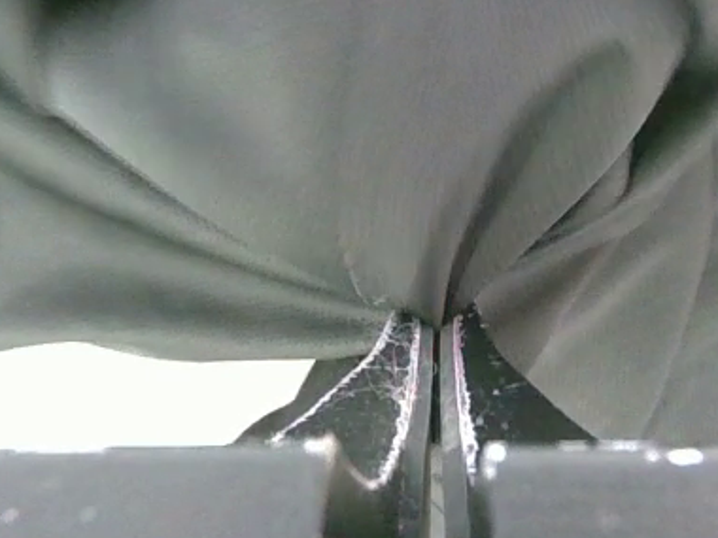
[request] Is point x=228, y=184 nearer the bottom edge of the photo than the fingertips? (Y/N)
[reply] N
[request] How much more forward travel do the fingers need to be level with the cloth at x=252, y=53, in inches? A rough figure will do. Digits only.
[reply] 2
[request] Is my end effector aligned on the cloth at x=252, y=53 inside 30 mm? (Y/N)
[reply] N
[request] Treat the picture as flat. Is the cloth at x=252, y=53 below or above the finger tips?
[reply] above
